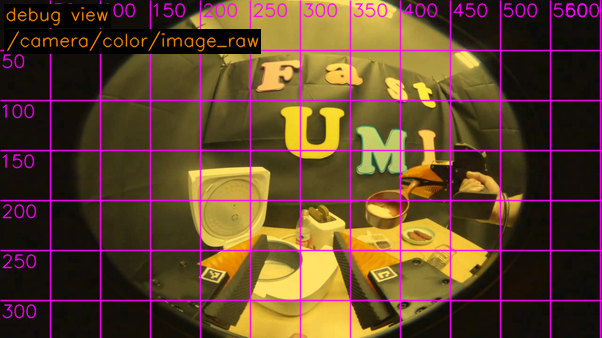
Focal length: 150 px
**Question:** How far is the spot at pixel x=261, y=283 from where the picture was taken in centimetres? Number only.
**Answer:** 25.9

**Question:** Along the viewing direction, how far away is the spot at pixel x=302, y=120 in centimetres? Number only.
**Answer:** 81.8

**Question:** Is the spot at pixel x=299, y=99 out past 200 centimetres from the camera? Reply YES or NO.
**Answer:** NO

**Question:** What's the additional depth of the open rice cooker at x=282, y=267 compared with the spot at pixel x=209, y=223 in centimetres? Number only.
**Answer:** 11.6

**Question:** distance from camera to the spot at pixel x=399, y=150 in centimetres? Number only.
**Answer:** 82.5

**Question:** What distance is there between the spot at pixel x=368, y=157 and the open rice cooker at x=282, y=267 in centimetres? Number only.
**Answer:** 79.2

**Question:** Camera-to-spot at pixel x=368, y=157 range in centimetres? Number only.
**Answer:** 83.6

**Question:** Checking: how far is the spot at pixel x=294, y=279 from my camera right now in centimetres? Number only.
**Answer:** 24.2

